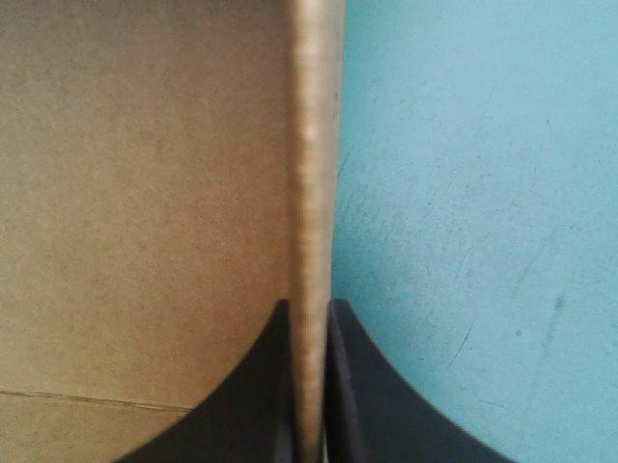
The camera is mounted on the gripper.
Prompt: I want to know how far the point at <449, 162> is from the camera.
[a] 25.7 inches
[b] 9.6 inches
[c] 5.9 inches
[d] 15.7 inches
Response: [d]

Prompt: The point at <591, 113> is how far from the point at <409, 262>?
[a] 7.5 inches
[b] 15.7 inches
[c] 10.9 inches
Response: [a]

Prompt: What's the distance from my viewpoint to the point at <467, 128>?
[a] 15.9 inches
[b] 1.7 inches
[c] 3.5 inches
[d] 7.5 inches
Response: [a]

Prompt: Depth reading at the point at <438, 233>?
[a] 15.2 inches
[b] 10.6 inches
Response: [a]

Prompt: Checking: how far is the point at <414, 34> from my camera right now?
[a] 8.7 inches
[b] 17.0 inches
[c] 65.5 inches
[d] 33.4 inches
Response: [b]

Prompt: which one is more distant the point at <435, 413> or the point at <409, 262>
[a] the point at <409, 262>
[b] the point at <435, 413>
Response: [a]

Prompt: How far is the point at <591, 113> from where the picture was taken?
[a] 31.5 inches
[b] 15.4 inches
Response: [b]

